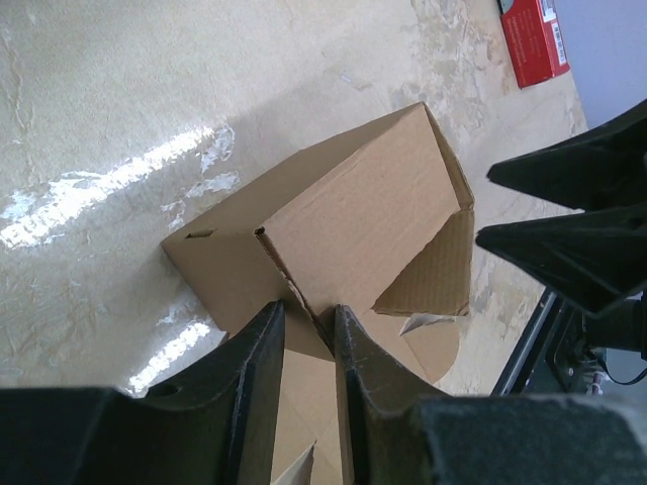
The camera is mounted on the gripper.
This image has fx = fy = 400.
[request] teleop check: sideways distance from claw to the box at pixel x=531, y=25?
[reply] Right: 0.228 meters.
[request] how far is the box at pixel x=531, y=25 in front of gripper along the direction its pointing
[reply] About 0.375 meters.
